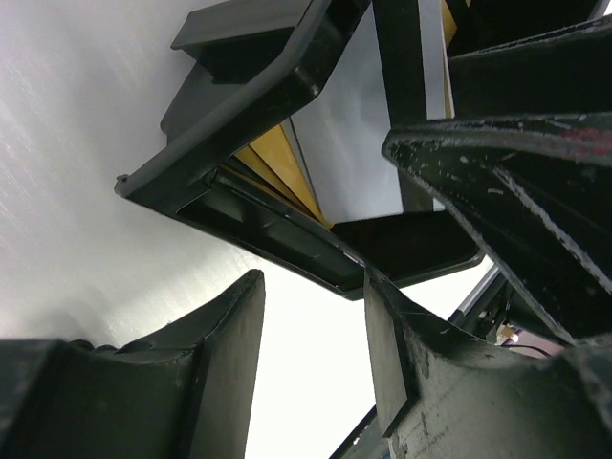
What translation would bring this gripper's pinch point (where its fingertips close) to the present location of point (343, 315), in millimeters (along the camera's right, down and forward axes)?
(20, 34, 85)

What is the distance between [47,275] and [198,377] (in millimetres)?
87

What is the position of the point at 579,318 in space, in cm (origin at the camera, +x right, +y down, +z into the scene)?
(7.2, 2.4, 9.9)

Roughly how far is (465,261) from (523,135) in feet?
0.233

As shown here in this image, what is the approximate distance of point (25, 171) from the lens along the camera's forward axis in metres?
0.110

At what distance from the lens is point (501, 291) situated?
37.5cm

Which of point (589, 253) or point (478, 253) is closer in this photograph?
point (589, 253)

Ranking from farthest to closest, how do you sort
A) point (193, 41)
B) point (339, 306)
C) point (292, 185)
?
1. point (339, 306)
2. point (292, 185)
3. point (193, 41)

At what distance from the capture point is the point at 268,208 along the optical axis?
11.2cm

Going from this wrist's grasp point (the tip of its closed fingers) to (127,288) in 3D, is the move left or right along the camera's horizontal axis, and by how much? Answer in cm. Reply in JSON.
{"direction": "left", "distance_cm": 7.0}

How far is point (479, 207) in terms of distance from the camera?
0.107 m

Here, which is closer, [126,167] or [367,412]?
[126,167]

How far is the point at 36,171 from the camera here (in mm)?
112

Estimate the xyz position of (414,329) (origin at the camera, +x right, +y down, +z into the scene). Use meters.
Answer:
(0.024, 0.023, 0.085)

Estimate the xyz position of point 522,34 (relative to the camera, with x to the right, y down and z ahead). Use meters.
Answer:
(0.102, -0.094, 0.178)

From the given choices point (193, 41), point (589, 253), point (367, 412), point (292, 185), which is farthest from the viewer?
point (367, 412)

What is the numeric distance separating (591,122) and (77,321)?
16.2 centimetres

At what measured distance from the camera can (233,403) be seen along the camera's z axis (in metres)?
0.094

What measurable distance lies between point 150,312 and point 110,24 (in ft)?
0.337

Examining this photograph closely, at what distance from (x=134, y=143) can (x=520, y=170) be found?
0.388 ft

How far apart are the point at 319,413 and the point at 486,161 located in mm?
213

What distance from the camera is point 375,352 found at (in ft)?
0.398

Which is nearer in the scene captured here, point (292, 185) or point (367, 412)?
point (292, 185)

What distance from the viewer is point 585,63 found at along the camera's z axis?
4.00 inches

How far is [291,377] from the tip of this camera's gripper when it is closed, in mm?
97

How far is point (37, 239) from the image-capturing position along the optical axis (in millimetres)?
117

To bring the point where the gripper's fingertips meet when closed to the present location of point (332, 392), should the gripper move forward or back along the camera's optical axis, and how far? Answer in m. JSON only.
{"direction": "forward", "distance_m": 0.102}
